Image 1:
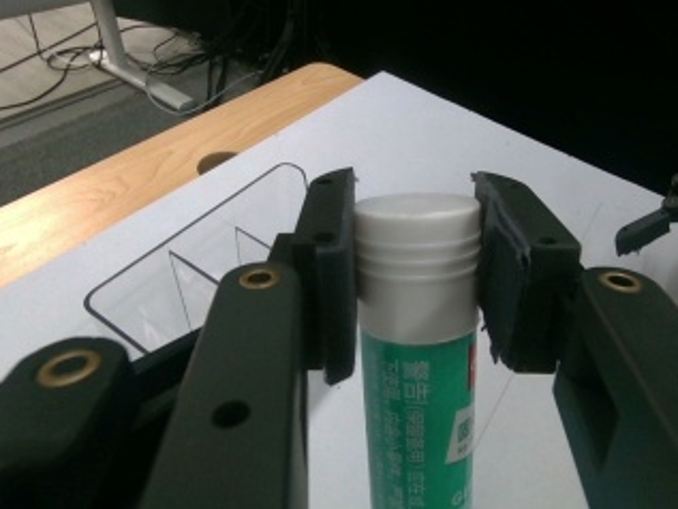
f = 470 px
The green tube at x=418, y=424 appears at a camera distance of 10.4 cm.
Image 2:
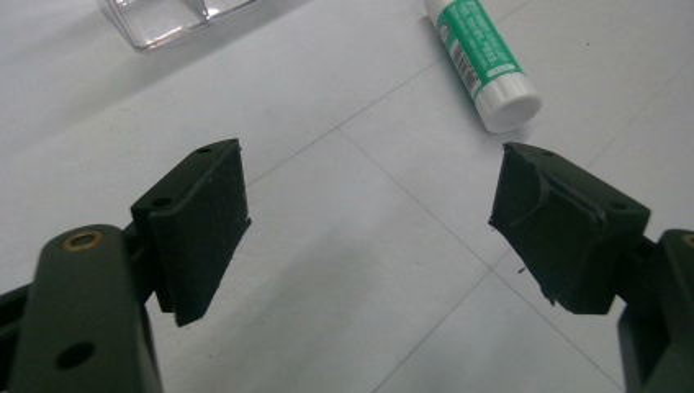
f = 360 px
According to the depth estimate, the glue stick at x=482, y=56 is 16.5 cm from the camera.
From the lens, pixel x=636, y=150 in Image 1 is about 100.4 cm away.
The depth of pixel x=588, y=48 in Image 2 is 20.4 cm.
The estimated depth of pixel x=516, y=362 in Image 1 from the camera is 8.8 cm.
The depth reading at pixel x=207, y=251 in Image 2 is 8.4 cm.
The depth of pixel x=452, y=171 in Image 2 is 15.9 cm.
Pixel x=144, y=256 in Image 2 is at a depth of 7.3 cm.
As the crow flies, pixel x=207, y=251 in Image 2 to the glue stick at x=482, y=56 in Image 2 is 14.8 cm.
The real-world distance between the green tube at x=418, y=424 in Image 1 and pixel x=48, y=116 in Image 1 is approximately 179.8 cm.
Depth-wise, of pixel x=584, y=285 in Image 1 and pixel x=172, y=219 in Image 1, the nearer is pixel x=584, y=285 in Image 1.
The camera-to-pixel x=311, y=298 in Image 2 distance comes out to 12.9 cm.
